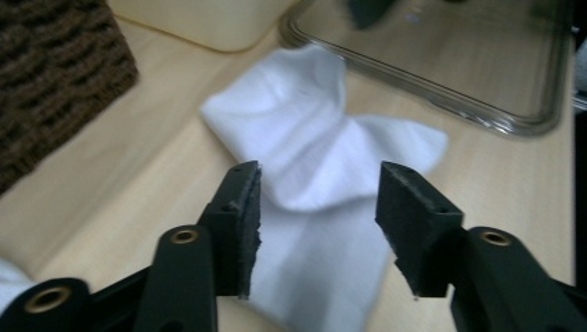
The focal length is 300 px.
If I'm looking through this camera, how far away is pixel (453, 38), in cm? 23.4 cm
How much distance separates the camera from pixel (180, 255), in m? 0.060 m
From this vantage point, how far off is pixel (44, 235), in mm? 141 mm
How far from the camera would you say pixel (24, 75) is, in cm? 13.7 cm
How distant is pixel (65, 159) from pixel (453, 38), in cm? 27.8 cm
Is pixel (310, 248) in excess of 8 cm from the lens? yes
